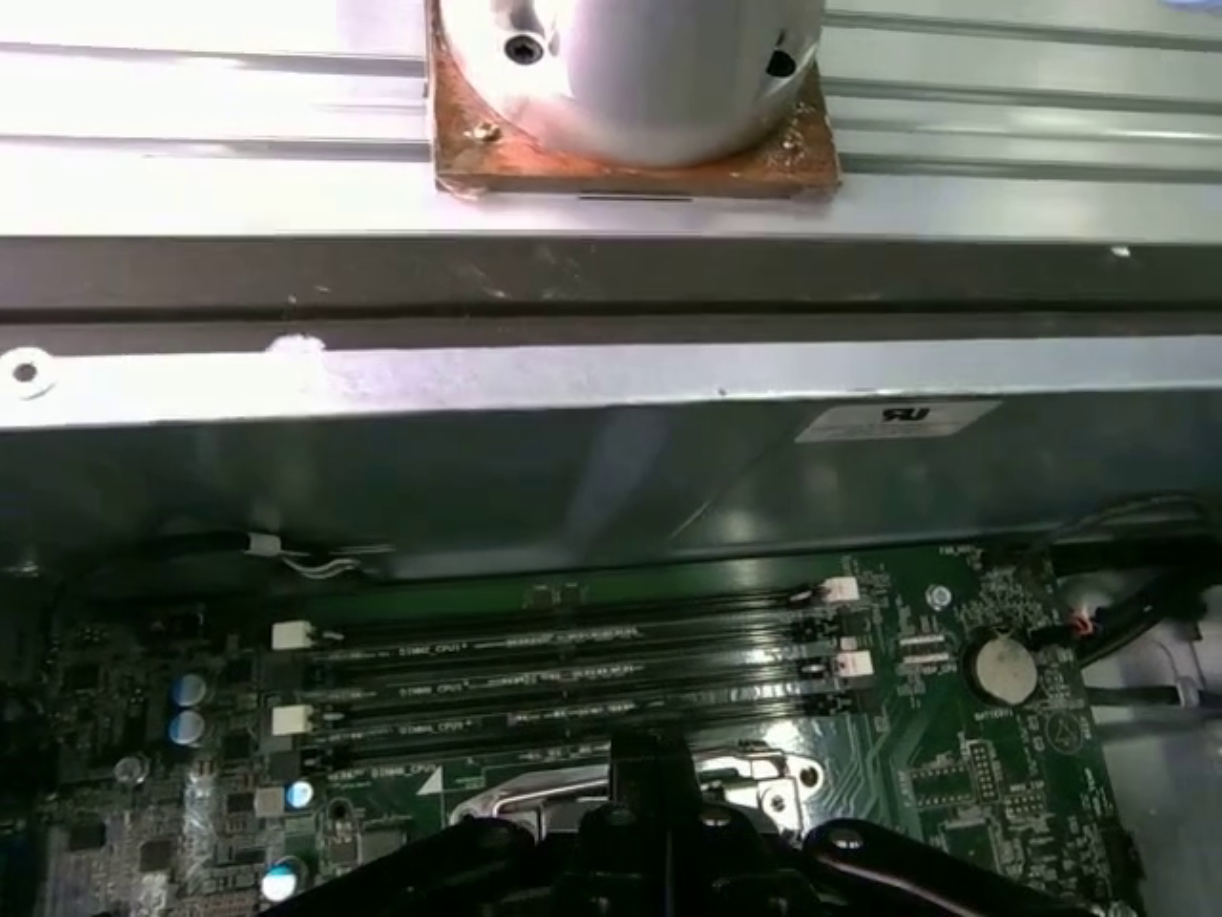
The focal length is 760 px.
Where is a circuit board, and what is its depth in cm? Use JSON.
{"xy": [312, 734], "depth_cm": 18.5}
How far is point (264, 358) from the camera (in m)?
0.070
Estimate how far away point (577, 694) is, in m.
0.208
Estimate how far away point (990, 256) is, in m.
0.086
